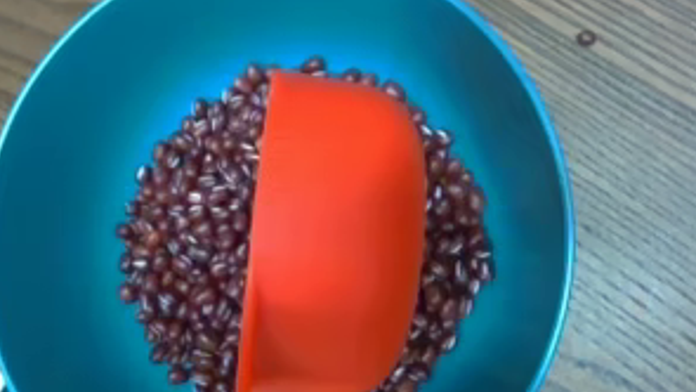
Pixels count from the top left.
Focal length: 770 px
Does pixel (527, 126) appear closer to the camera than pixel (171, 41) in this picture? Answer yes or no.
yes
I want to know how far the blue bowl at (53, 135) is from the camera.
23.4 cm
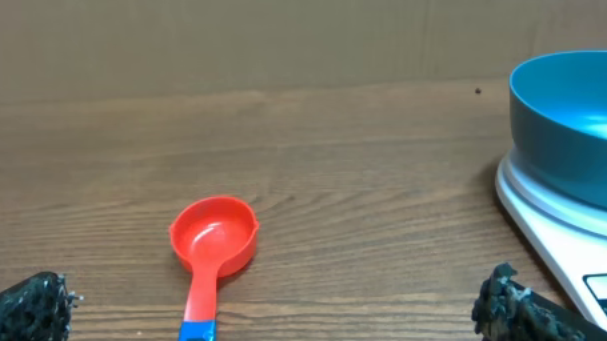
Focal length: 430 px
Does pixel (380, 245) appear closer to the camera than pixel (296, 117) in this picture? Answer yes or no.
yes
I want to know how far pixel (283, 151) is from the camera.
46.7 cm
